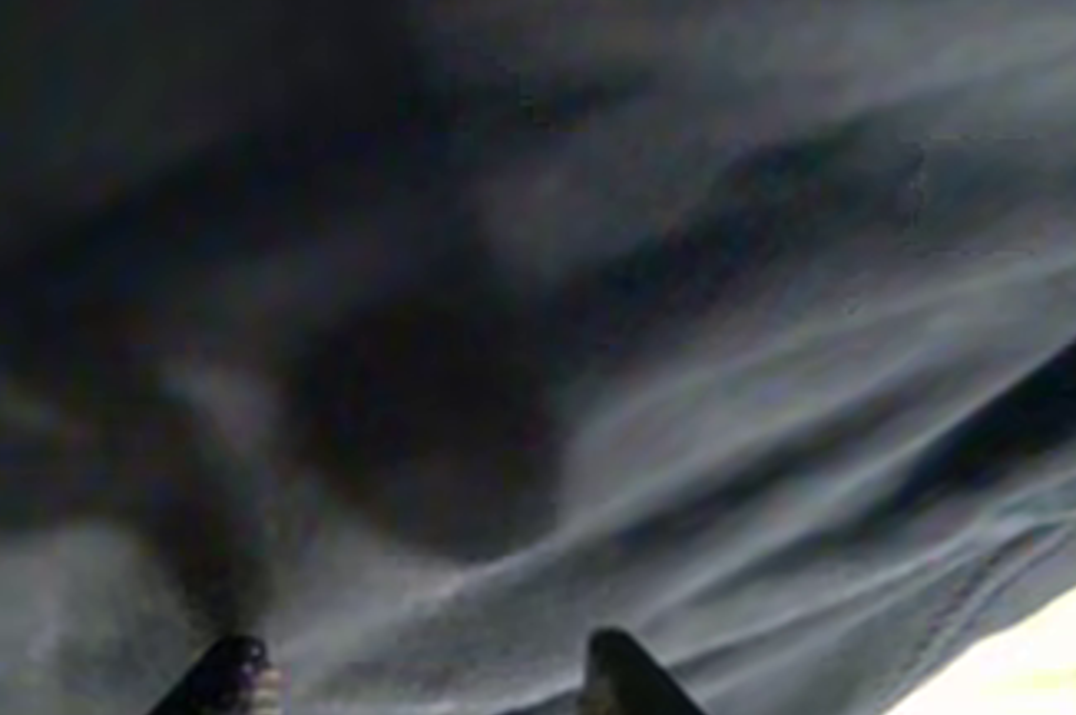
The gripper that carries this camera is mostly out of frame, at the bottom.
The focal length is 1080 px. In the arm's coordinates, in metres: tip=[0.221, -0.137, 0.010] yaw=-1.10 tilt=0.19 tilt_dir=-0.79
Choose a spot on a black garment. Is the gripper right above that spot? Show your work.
Black garment: at (402, 190)
Where the gripper would land: (362, 553)
Error right in the picture ≈ 0.003 m
Error up in the picture ≈ 0.040 m
Picture right, in the arm's axes = (cos(yaw), sin(yaw)) = (cos(-1.10), sin(-1.10)) = (0.454, -0.891)
Picture up, in the arm's axes = (-sin(yaw), cos(yaw)) = (0.891, 0.454)
Move = error right · picture right + error up · picture up = 0.003 · (0.454, -0.891) + 0.040 · (0.891, 0.454) = (0.037, 0.015) m
Target = tip + move = (0.221, -0.137) + (0.037, 0.015) = (0.258, -0.122) m
Distance to move = √(0.037² + 0.015²) = 0.040 m
Lined up (within 0.02 m)? 0.040 ≥ 0.02, so no
